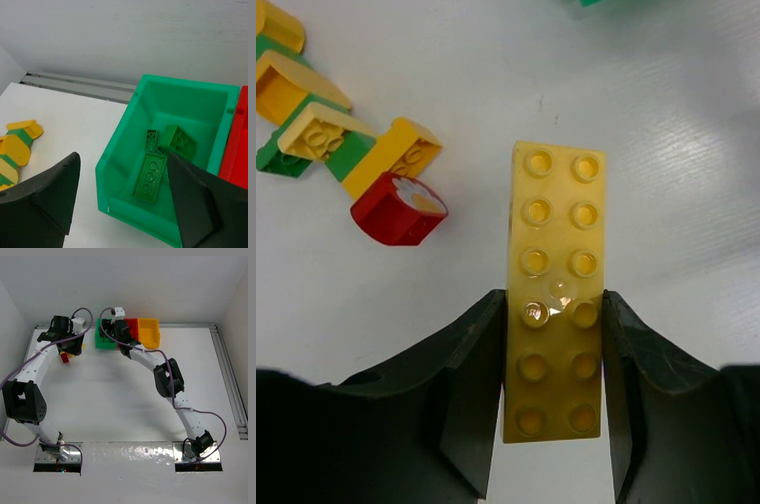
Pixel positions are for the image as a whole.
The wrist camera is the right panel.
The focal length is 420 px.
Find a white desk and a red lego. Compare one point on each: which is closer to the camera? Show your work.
White desk: pixel (759, 205), depth ≈ 31.1 cm
Red lego: pixel (397, 210), depth ≈ 26.0 cm
Compare the depths: 26.0 < 31.1
Closer to the camera: red lego
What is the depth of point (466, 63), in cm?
30.4
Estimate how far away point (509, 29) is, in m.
0.298
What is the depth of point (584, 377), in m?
0.132
